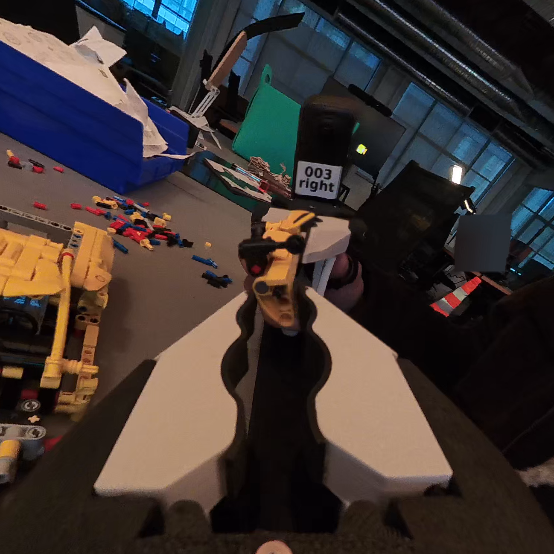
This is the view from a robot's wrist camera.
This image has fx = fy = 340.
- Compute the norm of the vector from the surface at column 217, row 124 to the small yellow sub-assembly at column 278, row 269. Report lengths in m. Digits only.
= 2.793
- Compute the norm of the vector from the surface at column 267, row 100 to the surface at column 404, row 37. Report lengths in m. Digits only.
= 5.128
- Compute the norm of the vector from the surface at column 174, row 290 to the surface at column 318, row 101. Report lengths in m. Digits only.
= 0.216
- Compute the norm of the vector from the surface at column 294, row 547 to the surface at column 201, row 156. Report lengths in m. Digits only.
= 1.073
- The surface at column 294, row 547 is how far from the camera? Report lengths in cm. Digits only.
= 4.6
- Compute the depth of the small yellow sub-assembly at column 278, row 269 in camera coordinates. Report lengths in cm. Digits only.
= 14.6
